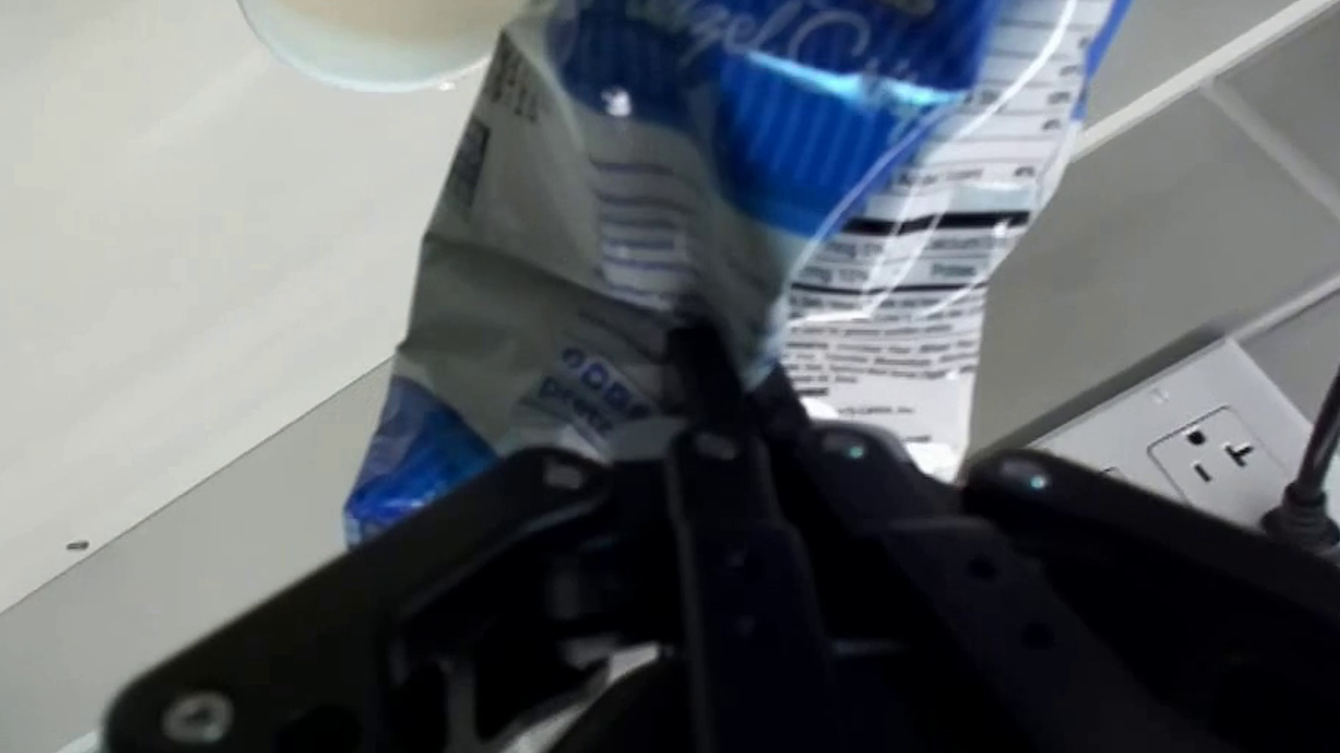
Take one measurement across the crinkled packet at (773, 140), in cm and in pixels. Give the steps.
Real size ≈ 7.2 cm
Opposite edges: (499, 43), (1023, 229)
Size in the image = √((1023 − 499)² + (229 − 43)²) = 556 px
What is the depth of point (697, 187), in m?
0.134
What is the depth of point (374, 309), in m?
0.561
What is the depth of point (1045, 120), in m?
0.132
